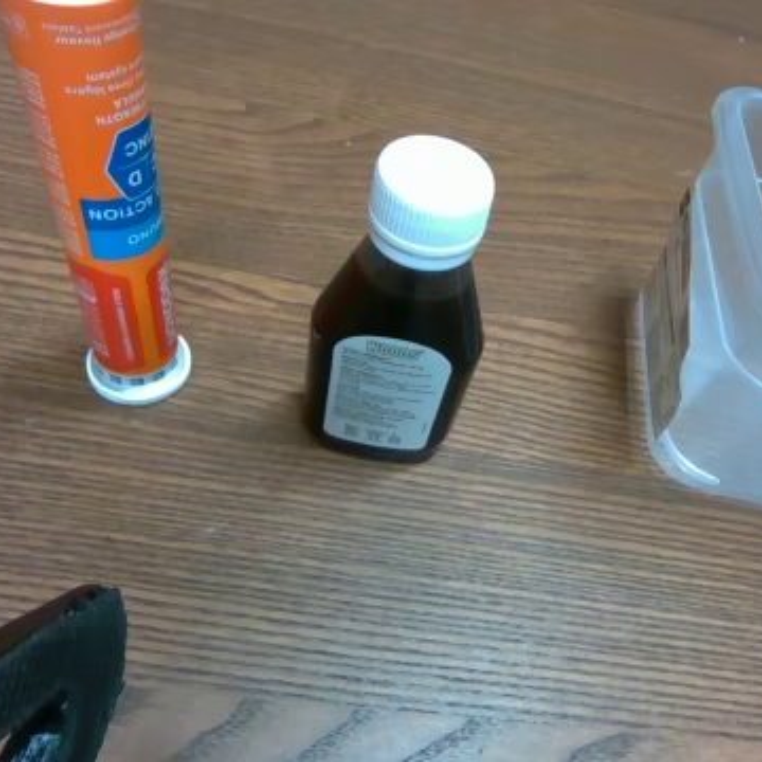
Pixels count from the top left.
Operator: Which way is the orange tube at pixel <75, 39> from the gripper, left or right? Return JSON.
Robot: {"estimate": "left"}
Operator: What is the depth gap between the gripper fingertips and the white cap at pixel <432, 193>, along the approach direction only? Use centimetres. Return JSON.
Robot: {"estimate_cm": 9.2}
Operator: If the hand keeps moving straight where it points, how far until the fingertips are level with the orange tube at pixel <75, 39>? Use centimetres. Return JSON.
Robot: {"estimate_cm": 8.5}
